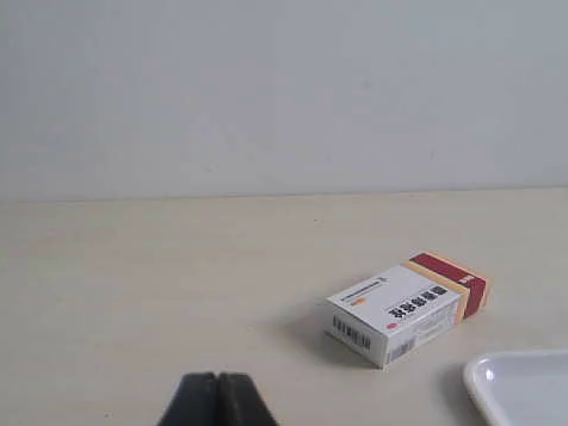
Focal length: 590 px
The box seen at (408, 313) has a width of 6.4 centimeters.
Looking through the camera, the box seen at (408, 313) is about 42.1 centimeters away.
